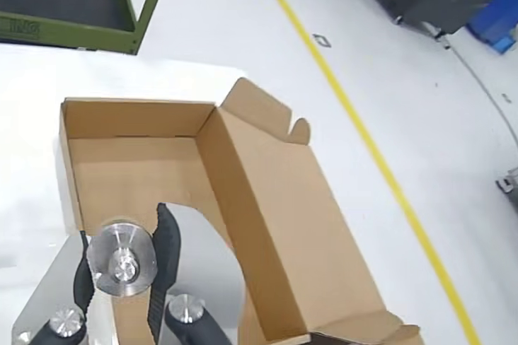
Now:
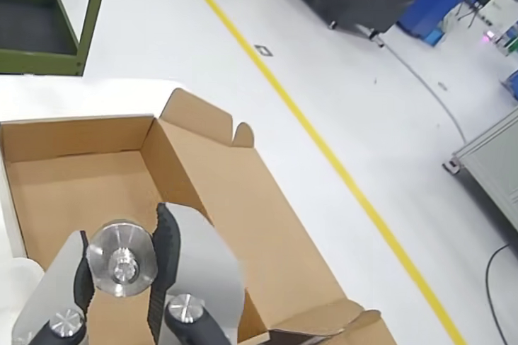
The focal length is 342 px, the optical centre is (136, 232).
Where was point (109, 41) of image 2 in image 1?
[162, 18]
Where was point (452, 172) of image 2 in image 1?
[505, 191]
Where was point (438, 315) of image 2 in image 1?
[468, 337]
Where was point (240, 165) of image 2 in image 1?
[294, 161]
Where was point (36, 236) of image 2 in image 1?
[90, 212]
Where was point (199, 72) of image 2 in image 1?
[251, 58]
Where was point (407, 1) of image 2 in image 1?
[480, 3]
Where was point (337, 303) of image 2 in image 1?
[377, 314]
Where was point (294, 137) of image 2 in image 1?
[343, 135]
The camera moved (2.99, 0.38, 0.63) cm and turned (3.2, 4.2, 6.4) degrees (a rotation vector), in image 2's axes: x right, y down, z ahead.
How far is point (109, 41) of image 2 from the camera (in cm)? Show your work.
Match in image 1: (162, 18)
Lens distortion: small
Without the rotation = (162, 18) rotated by (-3.2, -4.2, -6.4) degrees = (114, 44)
Parallax in x = 114 - 109 = 5 px, too small to triangulate
Estimated depth: about 173.6 cm
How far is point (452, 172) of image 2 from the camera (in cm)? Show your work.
Match in image 1: (505, 191)
Lens distortion: too large to triangulate
Estimated depth: about 239.8 cm
